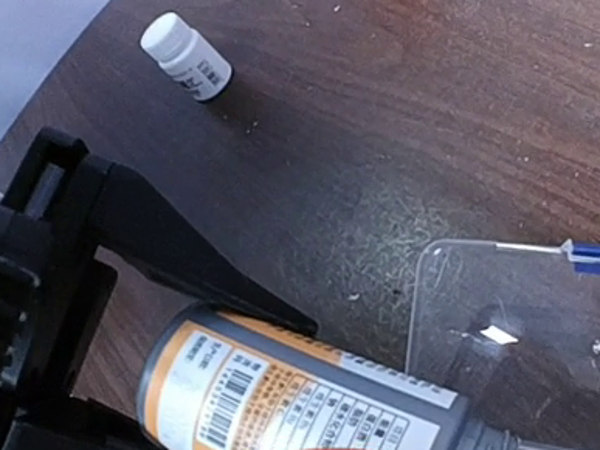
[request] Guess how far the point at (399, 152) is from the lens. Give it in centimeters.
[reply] 24.1
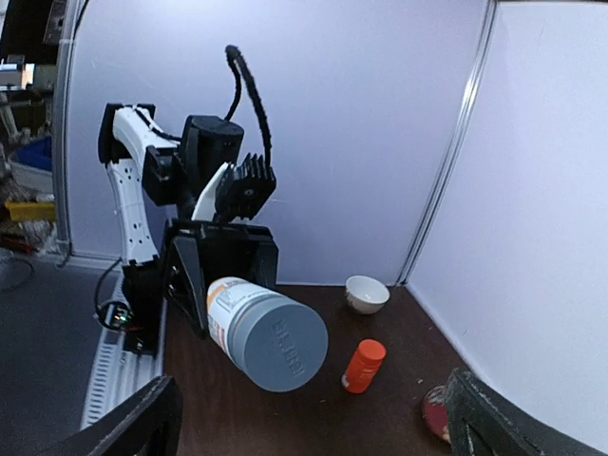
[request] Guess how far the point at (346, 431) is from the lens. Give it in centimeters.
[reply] 48.0
